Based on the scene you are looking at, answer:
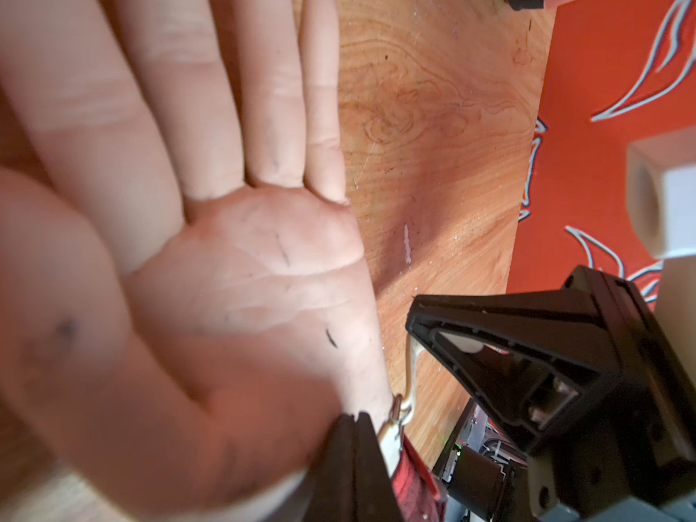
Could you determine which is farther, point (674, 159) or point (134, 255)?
point (674, 159)

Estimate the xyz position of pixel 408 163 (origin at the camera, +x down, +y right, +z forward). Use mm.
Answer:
(-49, 33, 163)

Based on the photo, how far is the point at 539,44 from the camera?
12.78 inches

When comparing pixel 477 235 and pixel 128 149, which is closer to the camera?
pixel 128 149

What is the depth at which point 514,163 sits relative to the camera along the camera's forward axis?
0.357m

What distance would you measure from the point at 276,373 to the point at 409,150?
0.127m

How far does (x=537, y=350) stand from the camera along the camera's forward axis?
13.0cm

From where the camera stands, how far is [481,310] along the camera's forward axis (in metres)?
0.143

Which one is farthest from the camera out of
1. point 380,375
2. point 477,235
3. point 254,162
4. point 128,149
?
point 477,235

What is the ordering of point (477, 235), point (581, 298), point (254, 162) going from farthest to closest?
point (477, 235) > point (581, 298) > point (254, 162)

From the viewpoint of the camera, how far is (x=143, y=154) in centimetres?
6.1

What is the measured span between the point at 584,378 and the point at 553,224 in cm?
52.4

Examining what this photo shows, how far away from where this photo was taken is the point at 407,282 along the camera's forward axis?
0.196m

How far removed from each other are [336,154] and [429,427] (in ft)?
0.989

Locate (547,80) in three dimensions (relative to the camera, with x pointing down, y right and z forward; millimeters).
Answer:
(-284, 334, 500)

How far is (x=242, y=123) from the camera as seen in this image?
0.081 m

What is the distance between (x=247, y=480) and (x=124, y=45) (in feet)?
0.302

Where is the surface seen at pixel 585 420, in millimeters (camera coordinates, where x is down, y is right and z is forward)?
(63, 100, 128)

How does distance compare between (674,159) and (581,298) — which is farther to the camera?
(581,298)

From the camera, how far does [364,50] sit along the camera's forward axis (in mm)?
118

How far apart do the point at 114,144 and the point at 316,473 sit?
7.7 cm

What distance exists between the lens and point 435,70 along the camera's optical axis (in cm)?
16.5
